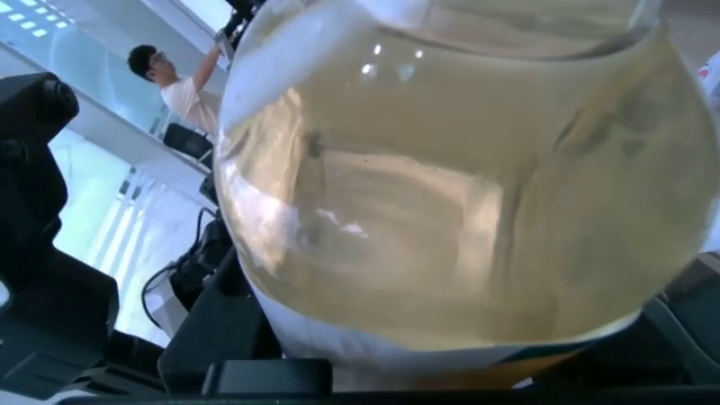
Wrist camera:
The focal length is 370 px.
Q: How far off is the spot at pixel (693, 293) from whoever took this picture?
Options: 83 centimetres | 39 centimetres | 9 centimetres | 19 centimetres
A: 83 centimetres
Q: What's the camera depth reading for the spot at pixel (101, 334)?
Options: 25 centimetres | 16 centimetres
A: 25 centimetres
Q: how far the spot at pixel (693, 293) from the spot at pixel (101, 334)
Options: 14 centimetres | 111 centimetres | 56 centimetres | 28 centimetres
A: 111 centimetres
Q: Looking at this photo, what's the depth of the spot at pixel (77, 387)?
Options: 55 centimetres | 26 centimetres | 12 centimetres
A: 26 centimetres
